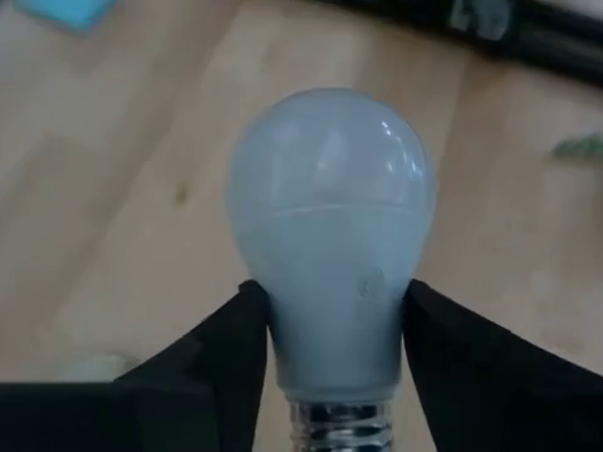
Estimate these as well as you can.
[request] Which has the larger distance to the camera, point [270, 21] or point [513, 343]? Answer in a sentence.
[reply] Ranking point [270, 21] and point [513, 343] by depth, the farther comes out as point [270, 21].
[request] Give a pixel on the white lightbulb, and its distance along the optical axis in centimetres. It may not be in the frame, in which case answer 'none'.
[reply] [329, 202], 9 centimeters
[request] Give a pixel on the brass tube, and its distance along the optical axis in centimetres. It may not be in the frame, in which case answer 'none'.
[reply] none
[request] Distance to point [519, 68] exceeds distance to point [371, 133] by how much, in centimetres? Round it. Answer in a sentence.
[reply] The additional distance from the camera to point [519, 68], beyond point [371, 133], is 29 centimeters.
